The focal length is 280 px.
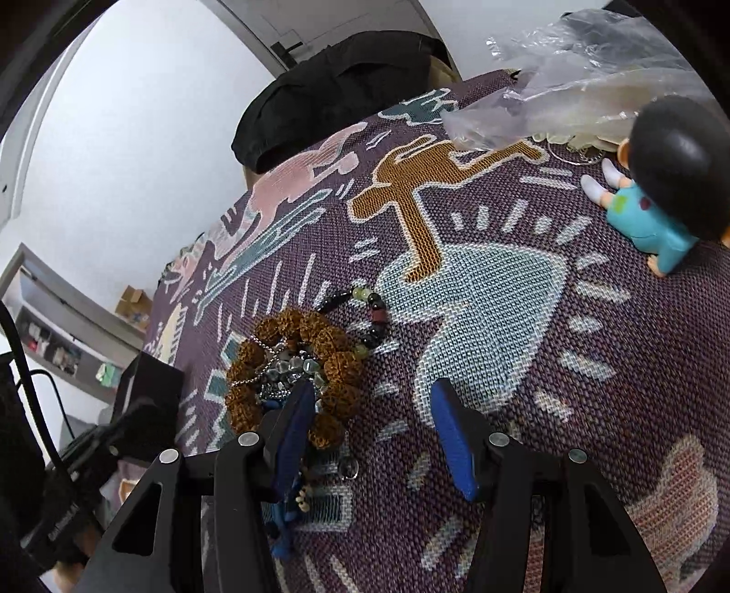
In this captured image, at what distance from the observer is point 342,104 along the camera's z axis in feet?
1.428

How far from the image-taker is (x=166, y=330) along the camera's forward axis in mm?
383

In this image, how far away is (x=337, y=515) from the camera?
113 millimetres

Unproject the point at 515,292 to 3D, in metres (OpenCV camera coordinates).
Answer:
(0.073, -0.011, 0.127)

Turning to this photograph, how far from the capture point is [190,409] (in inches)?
9.05

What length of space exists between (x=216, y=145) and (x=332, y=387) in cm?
175.0

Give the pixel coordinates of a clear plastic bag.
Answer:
(570, 78)

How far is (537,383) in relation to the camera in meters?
0.102

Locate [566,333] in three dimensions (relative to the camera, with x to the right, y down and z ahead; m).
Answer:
(0.089, 0.009, 0.104)

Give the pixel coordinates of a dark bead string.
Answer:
[376, 313]

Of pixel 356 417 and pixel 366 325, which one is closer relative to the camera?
pixel 356 417

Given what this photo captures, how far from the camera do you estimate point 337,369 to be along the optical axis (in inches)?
5.39

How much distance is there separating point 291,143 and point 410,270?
1.555ft

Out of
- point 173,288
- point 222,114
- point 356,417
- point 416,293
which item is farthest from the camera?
point 222,114

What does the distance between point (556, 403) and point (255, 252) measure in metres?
0.322

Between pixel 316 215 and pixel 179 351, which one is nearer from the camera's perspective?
pixel 316 215

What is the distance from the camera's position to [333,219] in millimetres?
249

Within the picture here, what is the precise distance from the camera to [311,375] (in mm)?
149

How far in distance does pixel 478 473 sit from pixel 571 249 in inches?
4.86

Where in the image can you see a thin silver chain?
(271, 364)
